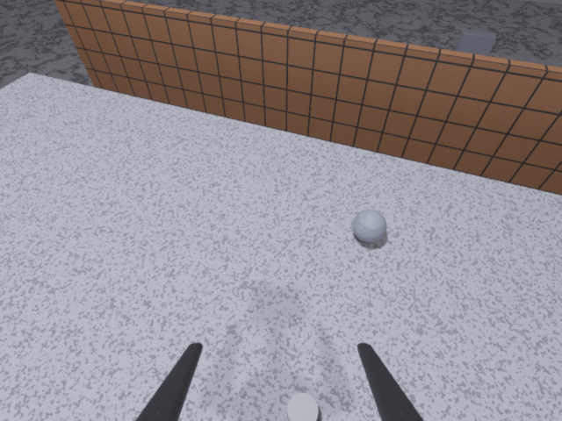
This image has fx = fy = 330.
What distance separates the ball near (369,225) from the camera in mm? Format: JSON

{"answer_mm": 377}

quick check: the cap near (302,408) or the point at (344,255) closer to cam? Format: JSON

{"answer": "cap near (302,408)"}

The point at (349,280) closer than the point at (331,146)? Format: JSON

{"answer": true}

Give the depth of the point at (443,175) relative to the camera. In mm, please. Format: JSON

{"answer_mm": 480}

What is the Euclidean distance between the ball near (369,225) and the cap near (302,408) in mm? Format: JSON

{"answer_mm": 197}

